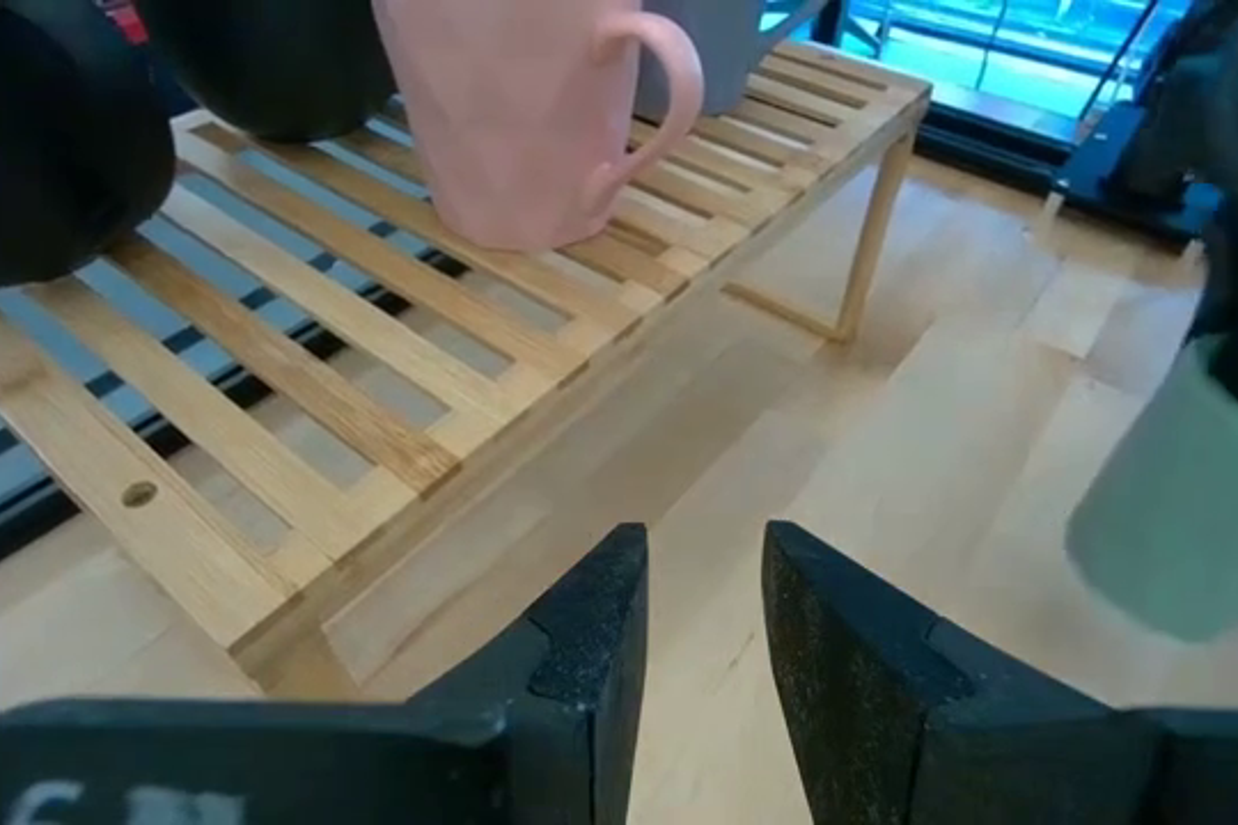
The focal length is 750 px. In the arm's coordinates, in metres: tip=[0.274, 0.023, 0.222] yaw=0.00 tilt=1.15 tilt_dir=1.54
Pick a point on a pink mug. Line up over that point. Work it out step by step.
Pink mug: pixel (516, 67)
Going straight down, the gripper lands: below the picture
Gap right in the picture ≈ -0.047 m
Gap up in the picture ≈ 0.165 m
Picture right, in the arm's axes = (cos(yaw), sin(yaw)) = (cos(0.00), sin(0.00)) = (1.000, 0.000)
Picture up, in the arm's axes = (-sin(yaw), cos(yaw)) = (0.000, 1.000)
Move = gap right · picture right + gap up · picture up = -0.047 · (1.000, 0.000) + 0.165 · (0.000, 1.000) = (-0.047, 0.165) m
Target = tip + move = (0.274, 0.023) + (-0.047, 0.165) = (0.227, 0.188) m
Length of the move = √((-0.047)² + 0.165²) = 0.172 m
Lined up already (within 0.02 m)? 0.172 ≥ 0.02, so no
